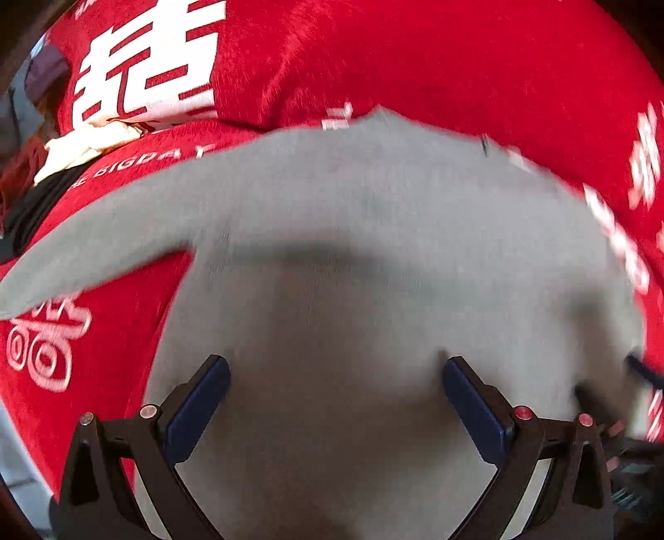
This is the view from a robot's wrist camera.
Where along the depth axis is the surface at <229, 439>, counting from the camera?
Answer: Around 3.9 in
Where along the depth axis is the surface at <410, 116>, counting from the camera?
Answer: Around 10.3 in
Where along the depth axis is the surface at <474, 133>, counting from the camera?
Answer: Around 10.2 in
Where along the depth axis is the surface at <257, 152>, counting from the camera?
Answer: Around 9.0 in
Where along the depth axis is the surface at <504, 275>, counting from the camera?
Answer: Around 5.7 in
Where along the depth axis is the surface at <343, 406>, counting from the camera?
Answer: Around 4.2 in
